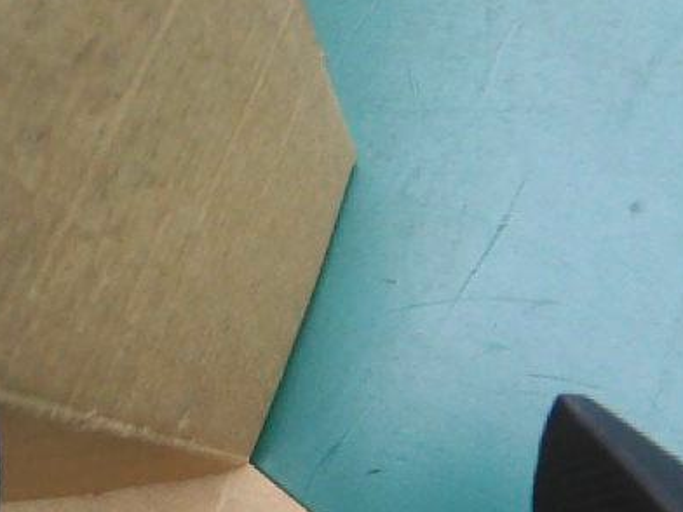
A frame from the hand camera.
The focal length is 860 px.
Tell me how far into the scene the spot at [2, 79] sits, measured from the camera. Reply in plain English. 10.9cm from the camera.
what is distance of the spot at [225, 16] to the camera
Reply in plain English. Looks like 15.9cm.
Compared with the spot at [218, 330], is the spot at [650, 302] farther from the camera? yes
For the spot at [453, 121] and the spot at [70, 462], whose distance to the camera is larger? Reply in plain English. I think the spot at [453, 121].
Distance of the spot at [617, 350] from the lens? Reply in plain English. Roughly 25.2cm from the viewpoint.
Using depth, how far is the spot at [453, 121] from the spot at [617, 350]? Reply in plain English. ~8.3cm
dist the spot at [70, 462] to the spot at [225, 16]? Reply in plain English. Close to 10.6cm.
